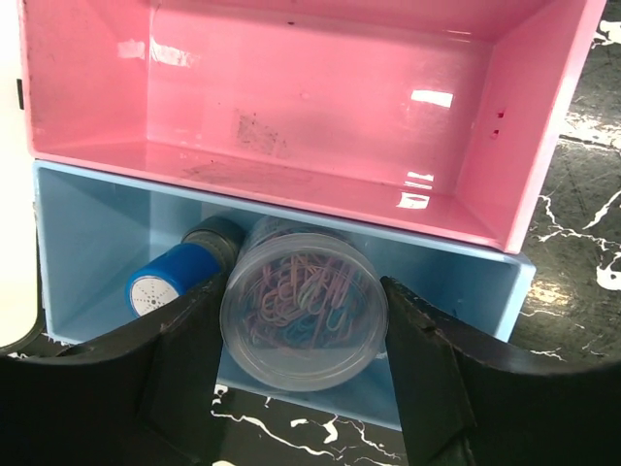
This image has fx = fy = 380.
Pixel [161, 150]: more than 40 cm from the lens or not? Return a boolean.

false

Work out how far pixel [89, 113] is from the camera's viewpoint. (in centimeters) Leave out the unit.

15.4

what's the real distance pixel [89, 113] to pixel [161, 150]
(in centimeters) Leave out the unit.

3.2

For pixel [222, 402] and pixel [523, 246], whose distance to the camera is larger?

pixel [222, 402]

